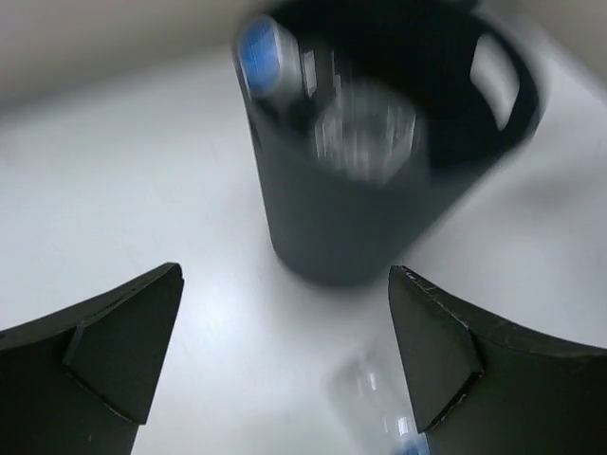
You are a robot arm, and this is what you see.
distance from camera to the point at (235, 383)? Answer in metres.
About 0.378 m.

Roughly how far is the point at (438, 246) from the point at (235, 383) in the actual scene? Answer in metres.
About 0.286 m.

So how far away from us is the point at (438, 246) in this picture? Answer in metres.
About 0.461 m.

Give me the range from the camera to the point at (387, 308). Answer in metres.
About 0.421 m.

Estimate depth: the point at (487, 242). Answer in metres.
About 0.466 m.

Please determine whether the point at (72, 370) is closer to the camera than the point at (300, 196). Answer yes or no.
Yes.

